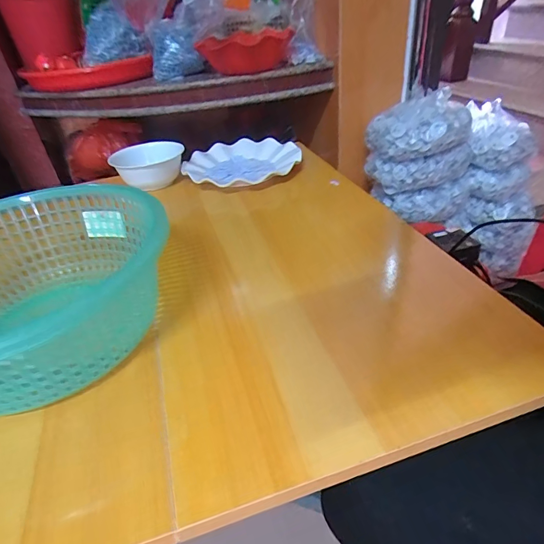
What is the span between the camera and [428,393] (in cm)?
27.0

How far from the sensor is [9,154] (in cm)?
120.3

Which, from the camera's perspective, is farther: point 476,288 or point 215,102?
point 215,102

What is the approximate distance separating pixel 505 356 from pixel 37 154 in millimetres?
1382

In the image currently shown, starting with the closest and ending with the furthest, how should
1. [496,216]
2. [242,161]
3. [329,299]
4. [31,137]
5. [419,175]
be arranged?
[329,299], [242,161], [419,175], [496,216], [31,137]

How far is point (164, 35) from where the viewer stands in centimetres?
87.9

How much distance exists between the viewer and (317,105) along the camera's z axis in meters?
0.998

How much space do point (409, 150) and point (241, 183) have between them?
1.538 ft

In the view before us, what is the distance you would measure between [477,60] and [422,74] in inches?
57.38

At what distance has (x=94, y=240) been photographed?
0.413 meters

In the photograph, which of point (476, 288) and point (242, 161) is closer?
point (476, 288)

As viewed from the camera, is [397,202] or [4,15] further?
[4,15]

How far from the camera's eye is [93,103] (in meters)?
0.944

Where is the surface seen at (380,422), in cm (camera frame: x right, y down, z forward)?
(7.0, 9.8, 25.0)

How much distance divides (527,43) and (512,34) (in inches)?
3.73

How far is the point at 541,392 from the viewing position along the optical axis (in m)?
0.260

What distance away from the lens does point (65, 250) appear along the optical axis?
41.6 cm

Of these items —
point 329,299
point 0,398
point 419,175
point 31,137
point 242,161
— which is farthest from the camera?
point 31,137

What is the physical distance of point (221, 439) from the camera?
0.830 feet

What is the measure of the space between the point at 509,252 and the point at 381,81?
580 mm

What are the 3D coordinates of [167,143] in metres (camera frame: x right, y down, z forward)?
(-0.174, -0.214, 0.643)

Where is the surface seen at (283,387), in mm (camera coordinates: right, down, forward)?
(9, 86, 285)

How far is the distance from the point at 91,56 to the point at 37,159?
0.502 metres
